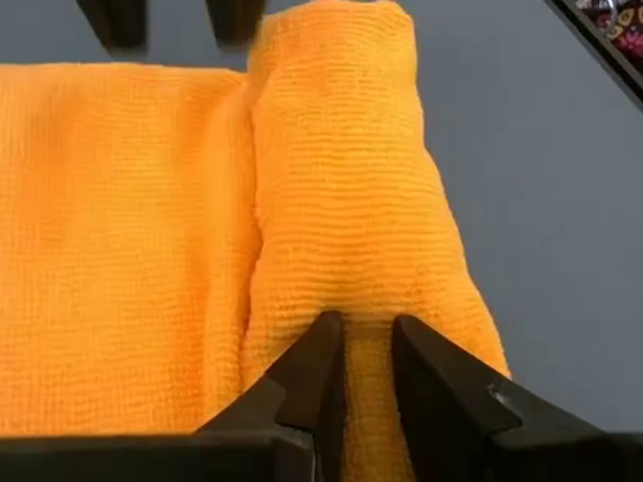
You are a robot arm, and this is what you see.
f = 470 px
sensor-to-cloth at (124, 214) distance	13.1 centimeters
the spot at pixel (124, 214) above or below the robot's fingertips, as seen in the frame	above
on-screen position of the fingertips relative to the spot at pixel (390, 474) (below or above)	above
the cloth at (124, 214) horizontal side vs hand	left
